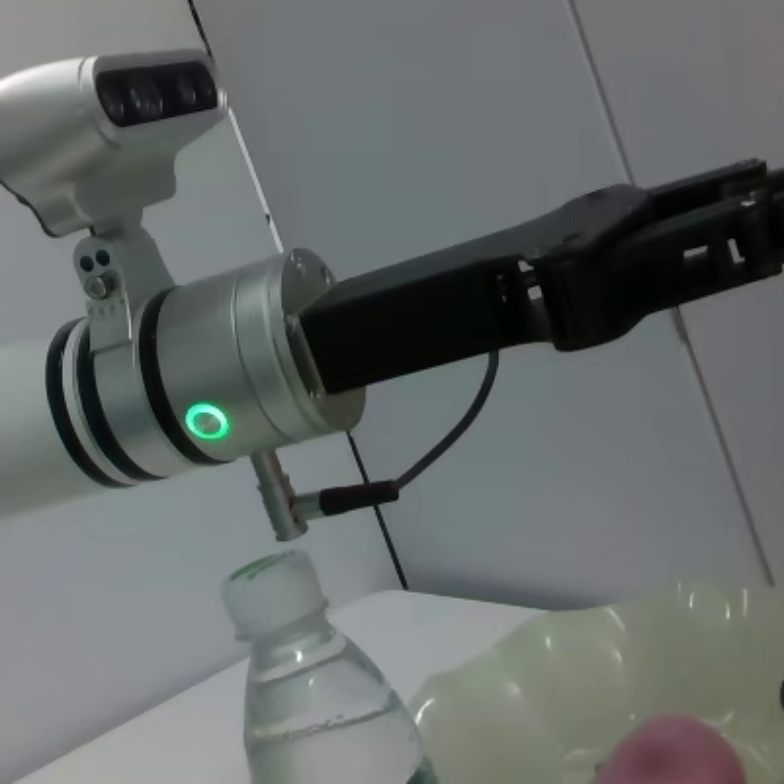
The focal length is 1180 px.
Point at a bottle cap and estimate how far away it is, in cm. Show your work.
Position in the image: (272, 593)
Opposite edges: (226, 610), (316, 576)
Span in the image = sqrt((316 - 226)**2 + (610 - 576)**2) = 96 px
Physical span ~ 3.1 cm
Distance from the camera = focal length * physical span / span in the image = 1180 * 3.1 / 96 = 38.1 cm
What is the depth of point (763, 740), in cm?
52.4
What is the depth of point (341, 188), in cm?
86.0
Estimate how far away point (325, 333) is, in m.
0.357
